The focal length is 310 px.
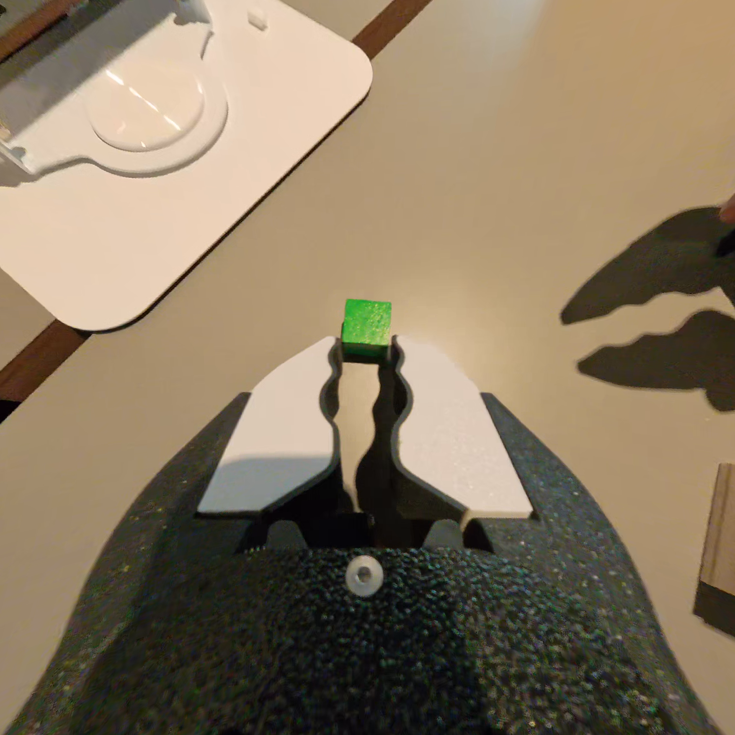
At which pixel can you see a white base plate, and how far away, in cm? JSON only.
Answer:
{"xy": [238, 139], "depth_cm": 17.3}

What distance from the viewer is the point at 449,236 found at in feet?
0.54

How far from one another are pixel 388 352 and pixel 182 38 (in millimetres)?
226

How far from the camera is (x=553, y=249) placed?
161 mm

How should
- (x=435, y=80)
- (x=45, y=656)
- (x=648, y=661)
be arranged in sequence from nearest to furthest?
(x=648, y=661) → (x=45, y=656) → (x=435, y=80)

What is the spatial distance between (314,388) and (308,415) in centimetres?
1.2

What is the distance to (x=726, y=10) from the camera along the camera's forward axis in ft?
0.66

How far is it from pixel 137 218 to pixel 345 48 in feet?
0.53

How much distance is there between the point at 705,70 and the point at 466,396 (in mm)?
276

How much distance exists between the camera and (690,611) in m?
0.12

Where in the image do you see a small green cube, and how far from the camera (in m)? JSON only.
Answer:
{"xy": [366, 324], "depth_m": 0.131}

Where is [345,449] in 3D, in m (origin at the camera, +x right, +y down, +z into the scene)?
(-0.010, 0.037, 0.139)

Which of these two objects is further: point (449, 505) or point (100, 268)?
point (100, 268)

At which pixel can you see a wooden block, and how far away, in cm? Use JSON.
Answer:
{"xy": [717, 549], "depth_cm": 12.5}

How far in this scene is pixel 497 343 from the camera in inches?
5.89

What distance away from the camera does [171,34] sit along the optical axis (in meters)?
0.18

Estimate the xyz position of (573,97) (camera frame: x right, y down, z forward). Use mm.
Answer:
(123, -161, 184)

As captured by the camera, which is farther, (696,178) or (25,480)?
(696,178)

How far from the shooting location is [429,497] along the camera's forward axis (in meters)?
0.07

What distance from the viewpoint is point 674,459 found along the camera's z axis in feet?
0.45
